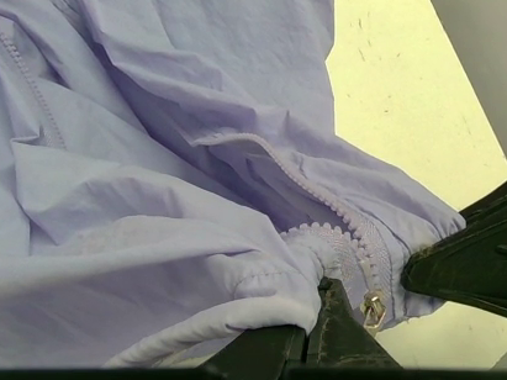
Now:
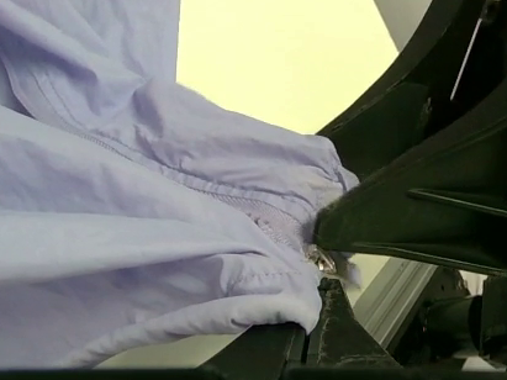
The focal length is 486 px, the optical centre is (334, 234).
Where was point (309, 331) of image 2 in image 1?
on the gripper
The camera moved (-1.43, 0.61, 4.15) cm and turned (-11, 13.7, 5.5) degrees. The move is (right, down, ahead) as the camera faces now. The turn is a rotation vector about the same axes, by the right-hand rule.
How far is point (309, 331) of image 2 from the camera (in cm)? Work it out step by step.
In image 1: it moves with the camera, so can't triangulate
Estimated depth ≈ 10.0 cm
